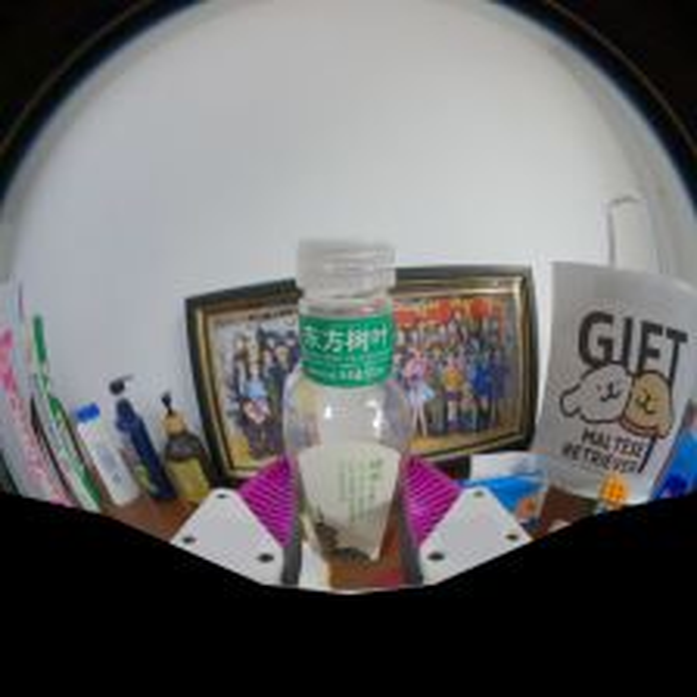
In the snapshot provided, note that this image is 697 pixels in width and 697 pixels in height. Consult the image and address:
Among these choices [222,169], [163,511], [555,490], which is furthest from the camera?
[222,169]

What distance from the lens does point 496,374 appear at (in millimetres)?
423

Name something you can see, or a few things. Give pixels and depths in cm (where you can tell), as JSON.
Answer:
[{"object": "pale wall", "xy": [281, 157], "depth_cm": 40.5}, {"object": "white bag", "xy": [623, 390]}, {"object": "clear plastic bottle", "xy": [346, 406]}]

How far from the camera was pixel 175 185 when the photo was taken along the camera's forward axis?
15.68 inches

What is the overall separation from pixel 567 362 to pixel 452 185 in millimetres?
376

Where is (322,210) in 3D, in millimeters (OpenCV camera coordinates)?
(-49, -239, 431)

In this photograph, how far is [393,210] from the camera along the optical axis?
0.435 m

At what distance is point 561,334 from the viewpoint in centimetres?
29.0

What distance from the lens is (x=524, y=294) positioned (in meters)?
0.400

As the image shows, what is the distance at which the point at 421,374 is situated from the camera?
41.9 centimetres

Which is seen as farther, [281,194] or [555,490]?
[281,194]

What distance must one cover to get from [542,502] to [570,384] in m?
0.188

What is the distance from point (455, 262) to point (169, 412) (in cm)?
54.7

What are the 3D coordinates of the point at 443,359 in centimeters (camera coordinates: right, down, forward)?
(14.9, 2.0, 41.9)

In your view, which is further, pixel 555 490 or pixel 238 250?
pixel 238 250

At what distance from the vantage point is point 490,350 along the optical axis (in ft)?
1.383

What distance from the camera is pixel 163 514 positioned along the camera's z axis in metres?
0.313

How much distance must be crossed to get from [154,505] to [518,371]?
2.349 feet
